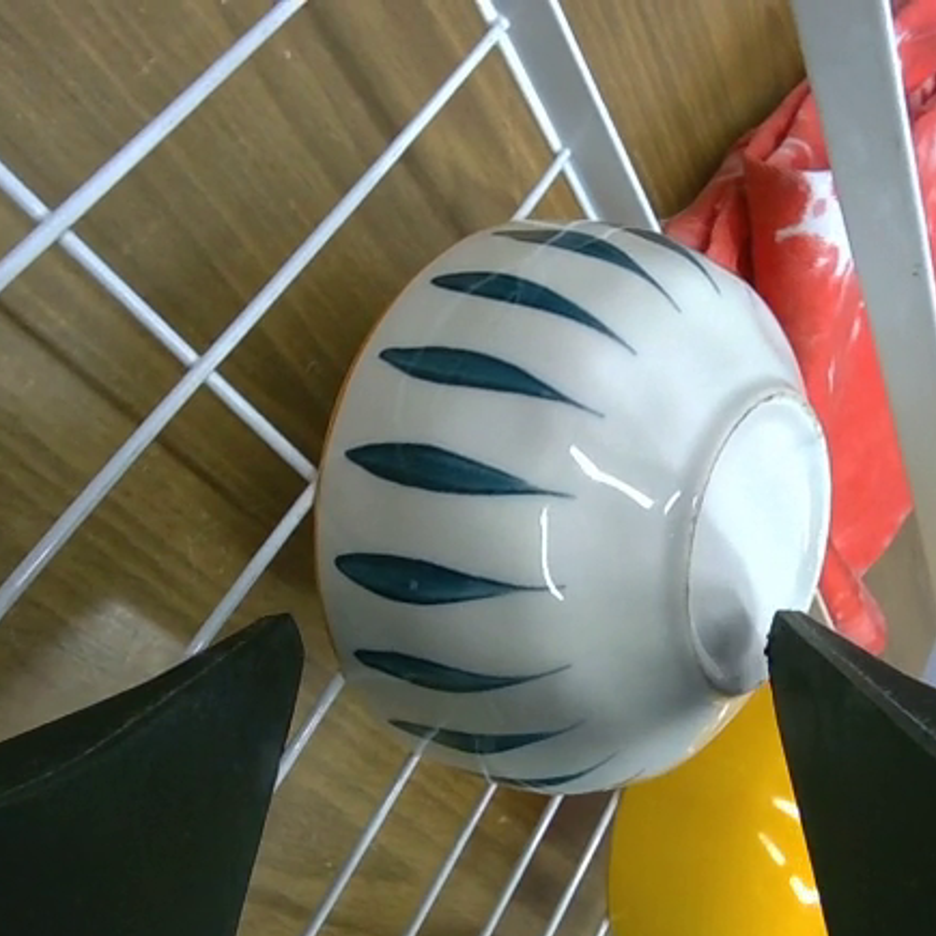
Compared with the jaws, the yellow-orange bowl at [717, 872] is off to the right.
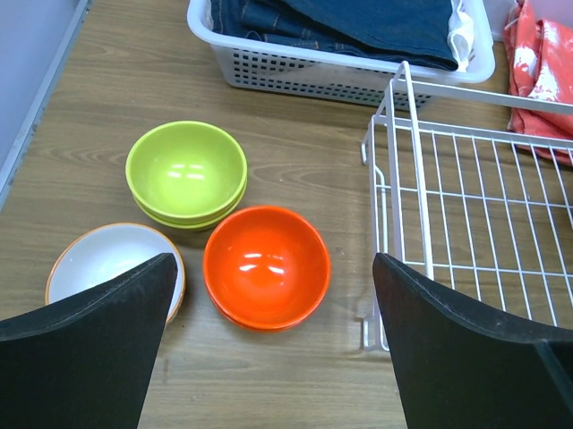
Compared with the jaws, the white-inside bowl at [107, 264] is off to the left.
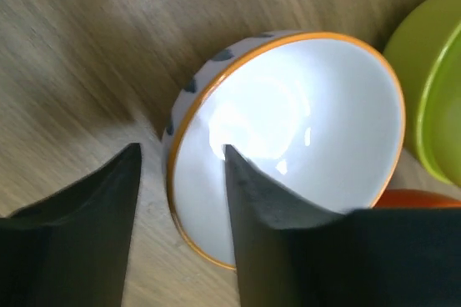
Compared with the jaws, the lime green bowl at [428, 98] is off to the right.
